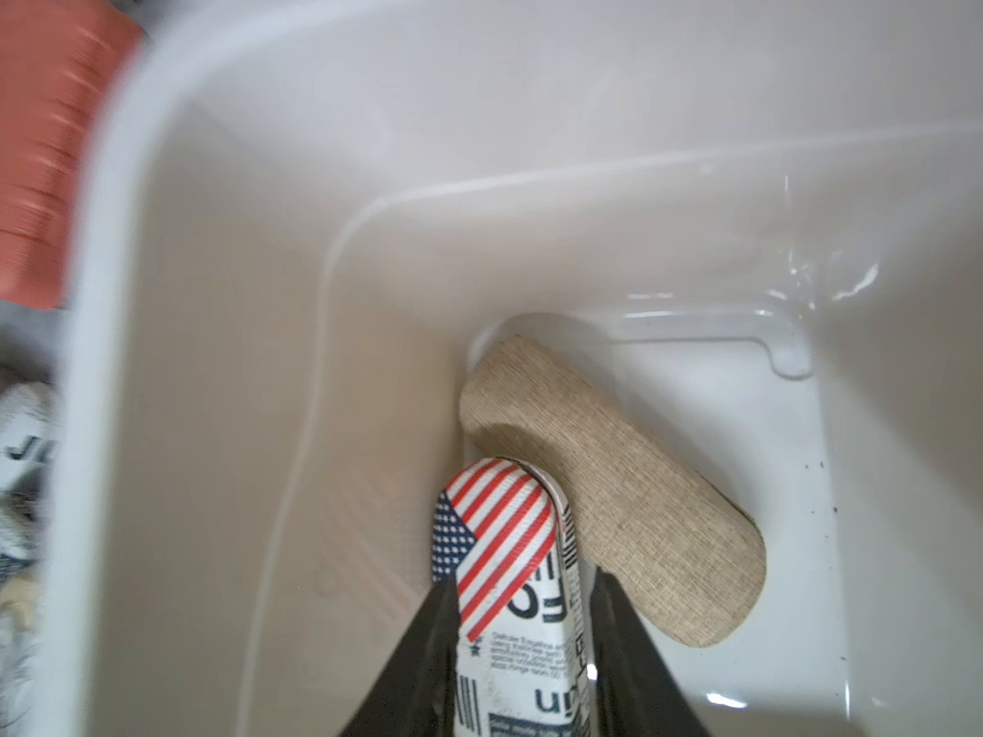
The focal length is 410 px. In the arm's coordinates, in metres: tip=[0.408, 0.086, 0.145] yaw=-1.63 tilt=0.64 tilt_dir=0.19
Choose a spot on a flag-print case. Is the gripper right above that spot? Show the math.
Flag-print case: pixel (502, 543)
Where the gripper would land: (550, 529)
Error right in the picture ≈ -0.020 m
Error up in the picture ≈ -0.006 m
Picture right, in the arm's axes = (cos(yaw), sin(yaw)) = (cos(-1.63), sin(-1.63)) = (-0.059, -0.998)
Picture up, in the arm's axes = (-sin(yaw), cos(yaw)) = (0.998, -0.059)
Move = error right · picture right + error up · picture up = -0.020 · (-0.059, -0.998) + (-0.006) · (0.998, -0.059) = (-0.005, 0.020) m
Goal = tip + move = (0.408, 0.086) + (-0.005, 0.020) = (0.403, 0.106) m
Distance to move = √((-0.005)² + 0.020²) = 0.021 m
Lined up (within 0.02 m)? 0.021 ≥ 0.02, so no
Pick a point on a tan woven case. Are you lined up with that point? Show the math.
Tan woven case: pixel (617, 497)
Where the gripper would land: (550, 529)
Error right in the picture ≈ 0.028 m
Error up in the picture ≈ 0.011 m
Picture right, in the arm's axes = (cos(yaw), sin(yaw)) = (cos(-1.63), sin(-1.63)) = (-0.059, -0.998)
Picture up, in the arm's axes = (-sin(yaw), cos(yaw)) = (0.998, -0.059)
Move = error right · picture right + error up · picture up = 0.028 · (-0.059, -0.998) + 0.011 · (0.998, -0.059) = (0.009, -0.029) m
Goal = tip + move = (0.408, 0.086) + (0.009, -0.029) = (0.417, 0.057) m
Distance to move = √(0.009² + (-0.029)²) = 0.030 m
Lined up (within 0.02 m)? 0.030 ≥ 0.02, so no
